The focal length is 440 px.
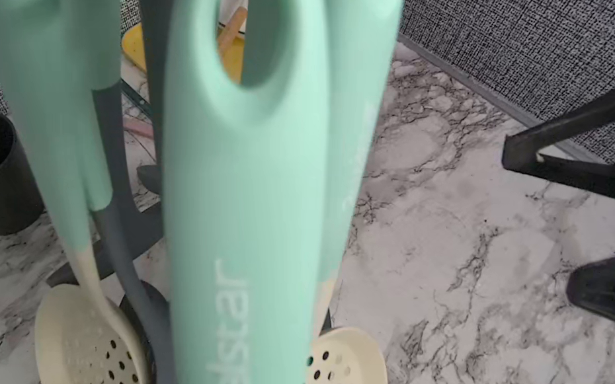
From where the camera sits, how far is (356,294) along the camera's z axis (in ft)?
1.517

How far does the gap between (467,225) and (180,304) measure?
1.663 feet

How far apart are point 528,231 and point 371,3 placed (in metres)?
0.523

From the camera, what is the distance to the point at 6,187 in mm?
363

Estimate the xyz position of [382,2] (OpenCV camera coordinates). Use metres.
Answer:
(0.011, -0.028, 0.071)

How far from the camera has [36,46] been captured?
0.068 meters

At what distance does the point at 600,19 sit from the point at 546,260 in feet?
0.882

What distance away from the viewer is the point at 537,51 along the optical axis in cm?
62.4

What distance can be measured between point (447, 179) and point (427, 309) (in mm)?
152

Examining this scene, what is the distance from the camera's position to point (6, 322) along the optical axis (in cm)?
37.4

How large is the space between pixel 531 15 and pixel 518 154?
453mm

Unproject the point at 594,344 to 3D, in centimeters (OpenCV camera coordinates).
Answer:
(26.6, 13.4, 49.2)

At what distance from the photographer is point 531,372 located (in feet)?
1.522

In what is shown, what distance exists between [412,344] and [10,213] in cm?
40.0

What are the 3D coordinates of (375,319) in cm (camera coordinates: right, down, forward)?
(6.0, 11.3, 45.4)

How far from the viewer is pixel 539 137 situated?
229mm

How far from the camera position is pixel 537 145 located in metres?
0.230

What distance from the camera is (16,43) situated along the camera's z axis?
0.067 meters
